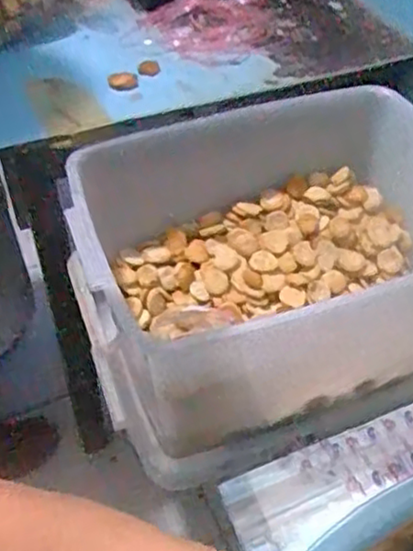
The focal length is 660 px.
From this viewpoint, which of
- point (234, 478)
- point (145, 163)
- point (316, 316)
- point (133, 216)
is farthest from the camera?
point (133, 216)

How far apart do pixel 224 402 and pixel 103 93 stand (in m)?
0.407

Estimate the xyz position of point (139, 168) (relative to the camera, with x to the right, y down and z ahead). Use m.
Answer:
(-0.087, -0.138, 0.859)

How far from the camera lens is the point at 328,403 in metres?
0.787

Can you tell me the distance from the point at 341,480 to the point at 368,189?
0.400 m

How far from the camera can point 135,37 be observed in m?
0.867

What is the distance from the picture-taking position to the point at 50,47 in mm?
875

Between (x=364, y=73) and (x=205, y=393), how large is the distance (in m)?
0.506

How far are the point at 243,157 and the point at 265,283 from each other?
0.184 metres

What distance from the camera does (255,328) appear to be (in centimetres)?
61.9

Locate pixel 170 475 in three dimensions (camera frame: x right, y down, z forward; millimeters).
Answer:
(-40, 225, 776)

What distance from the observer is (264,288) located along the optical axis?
882mm

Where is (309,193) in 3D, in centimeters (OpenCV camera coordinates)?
(14.7, -11.6, 93.0)

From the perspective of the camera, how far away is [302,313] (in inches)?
24.68

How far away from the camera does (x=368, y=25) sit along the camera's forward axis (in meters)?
0.981

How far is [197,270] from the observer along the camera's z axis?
885mm

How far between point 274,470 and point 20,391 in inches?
19.74

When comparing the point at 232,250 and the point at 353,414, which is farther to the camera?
the point at 232,250

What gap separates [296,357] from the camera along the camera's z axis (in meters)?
0.681

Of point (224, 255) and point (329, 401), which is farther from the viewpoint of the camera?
point (224, 255)

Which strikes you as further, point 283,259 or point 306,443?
point 283,259

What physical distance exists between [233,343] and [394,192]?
16.37 inches

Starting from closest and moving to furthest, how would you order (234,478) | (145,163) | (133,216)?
(234,478)
(145,163)
(133,216)
